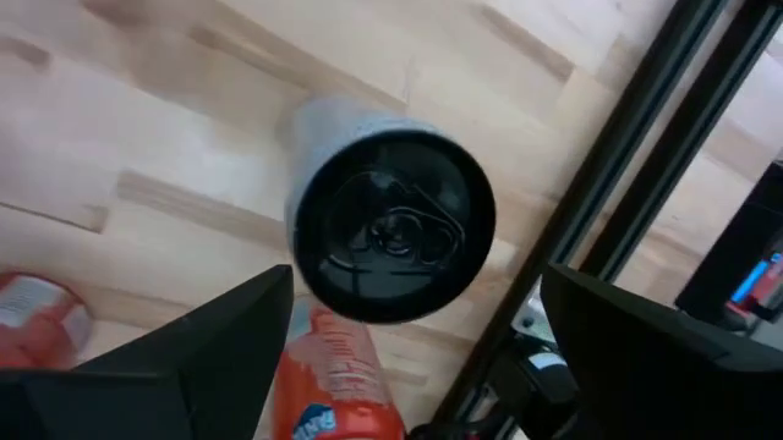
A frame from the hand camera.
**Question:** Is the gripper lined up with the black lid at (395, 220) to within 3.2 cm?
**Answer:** yes

